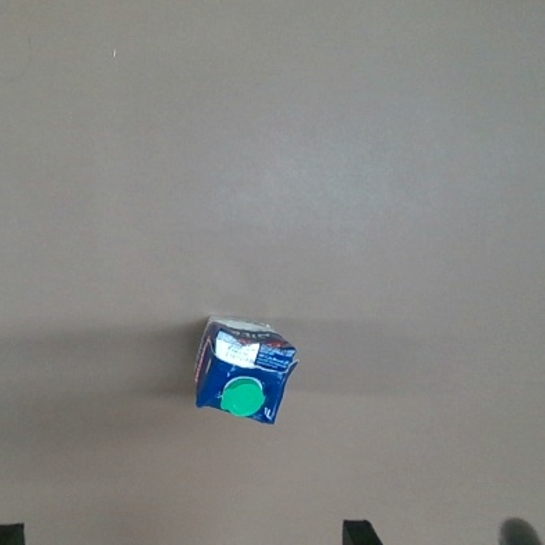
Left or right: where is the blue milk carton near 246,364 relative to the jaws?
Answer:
Hmm, right.
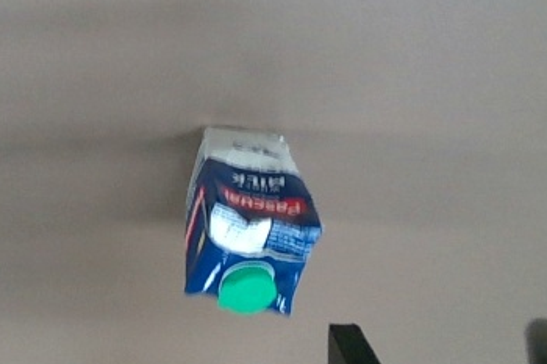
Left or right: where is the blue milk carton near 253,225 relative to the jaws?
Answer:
Hmm, right.
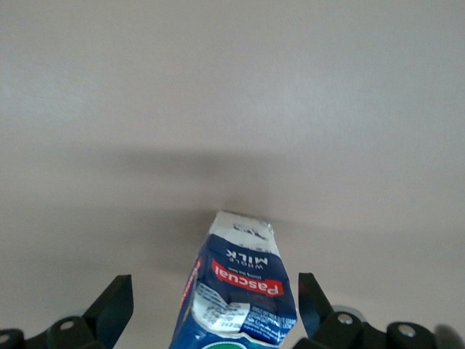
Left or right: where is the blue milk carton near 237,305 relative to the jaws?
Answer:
Hmm, right.
